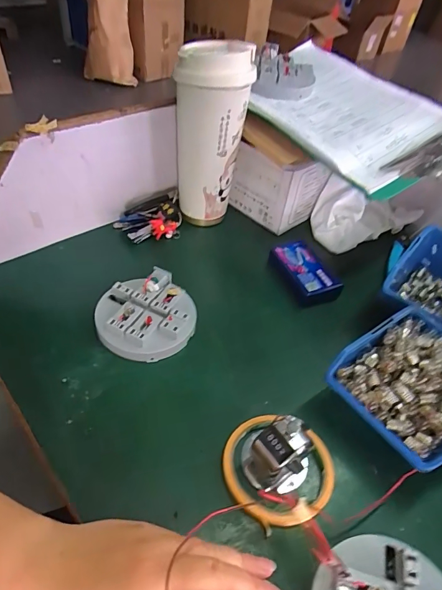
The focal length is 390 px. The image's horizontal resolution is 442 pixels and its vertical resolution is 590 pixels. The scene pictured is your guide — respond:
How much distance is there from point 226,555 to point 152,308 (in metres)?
0.241

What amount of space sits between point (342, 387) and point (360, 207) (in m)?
0.283

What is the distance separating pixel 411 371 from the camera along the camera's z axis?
1.116 ft

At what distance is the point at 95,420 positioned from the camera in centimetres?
33.4

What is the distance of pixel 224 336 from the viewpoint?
0.424m

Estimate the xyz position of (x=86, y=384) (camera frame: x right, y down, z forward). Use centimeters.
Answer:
(-12.8, 8.5, 35.8)

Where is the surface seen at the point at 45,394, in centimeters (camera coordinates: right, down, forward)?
(-16.2, 9.2, 34.6)

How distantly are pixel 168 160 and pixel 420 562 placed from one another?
511mm

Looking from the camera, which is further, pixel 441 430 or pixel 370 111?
pixel 370 111

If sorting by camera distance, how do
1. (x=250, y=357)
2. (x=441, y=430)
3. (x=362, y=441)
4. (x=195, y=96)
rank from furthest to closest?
(x=195, y=96) → (x=250, y=357) → (x=362, y=441) → (x=441, y=430)

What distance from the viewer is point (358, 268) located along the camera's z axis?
0.525 metres

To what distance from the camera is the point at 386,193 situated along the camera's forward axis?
1.462 ft

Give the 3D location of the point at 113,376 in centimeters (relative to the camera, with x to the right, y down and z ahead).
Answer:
(-10.4, 7.9, 36.7)

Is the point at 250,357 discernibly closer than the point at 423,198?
Yes

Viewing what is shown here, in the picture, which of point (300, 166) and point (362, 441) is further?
point (300, 166)

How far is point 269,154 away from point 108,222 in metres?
0.225

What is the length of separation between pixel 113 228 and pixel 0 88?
7.949 feet

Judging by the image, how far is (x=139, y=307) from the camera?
40.9cm

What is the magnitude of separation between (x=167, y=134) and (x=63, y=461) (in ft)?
1.347

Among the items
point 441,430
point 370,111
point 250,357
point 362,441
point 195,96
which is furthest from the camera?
point 370,111

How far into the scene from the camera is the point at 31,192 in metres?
0.439

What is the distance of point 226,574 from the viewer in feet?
0.739

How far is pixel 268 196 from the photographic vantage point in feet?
1.790
